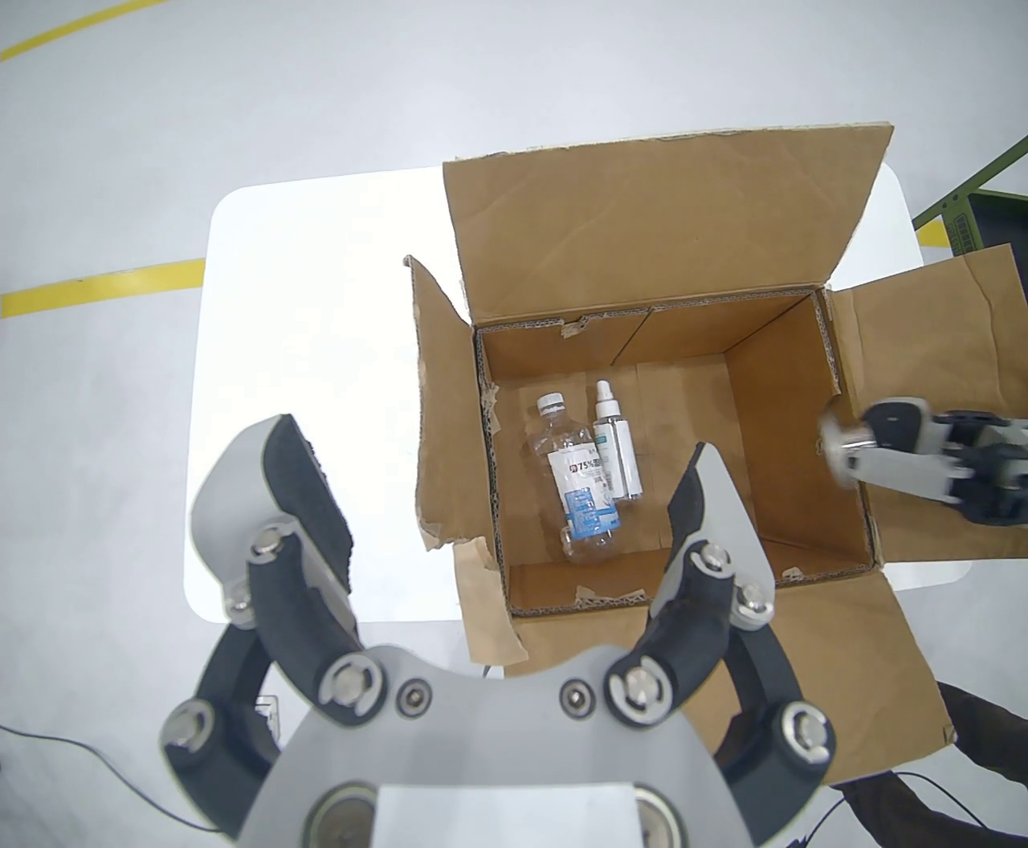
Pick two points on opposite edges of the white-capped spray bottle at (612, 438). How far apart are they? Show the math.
Actual span ≈ 13.6 cm
Endpoints: (600, 381), (626, 498)
Span in pixels = √((626 - 600)² + (498 - 381)²) = 120 px
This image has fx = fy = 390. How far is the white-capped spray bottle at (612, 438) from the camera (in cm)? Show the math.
Depth = focal length × actual span / span in pixels = 390 × 13.6 / 120 = 44.2 cm
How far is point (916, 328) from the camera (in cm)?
27.0
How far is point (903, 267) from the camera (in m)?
0.47
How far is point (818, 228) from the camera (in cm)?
27.4
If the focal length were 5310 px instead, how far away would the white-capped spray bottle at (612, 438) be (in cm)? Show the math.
Depth = focal length × actual span / span in pixels = 5310 × 13.6 / 120 = 601.8 cm
